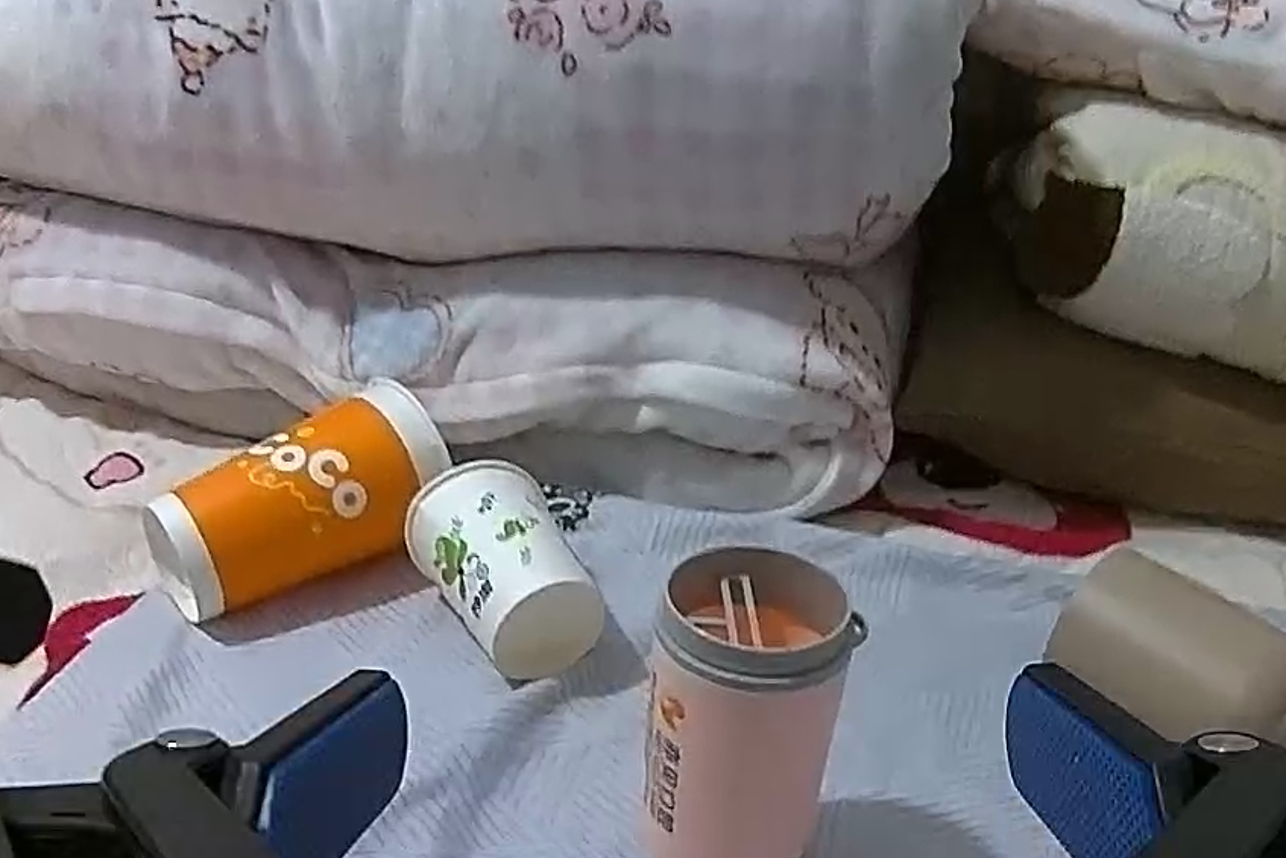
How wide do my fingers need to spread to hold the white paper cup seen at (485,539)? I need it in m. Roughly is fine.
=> 0.05 m
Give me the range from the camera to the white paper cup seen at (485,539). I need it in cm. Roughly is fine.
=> 46 cm
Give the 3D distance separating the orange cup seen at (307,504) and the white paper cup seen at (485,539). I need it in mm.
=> 88 mm
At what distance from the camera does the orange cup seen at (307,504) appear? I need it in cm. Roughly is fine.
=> 48 cm
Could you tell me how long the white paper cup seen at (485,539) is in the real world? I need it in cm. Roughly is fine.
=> 10 cm
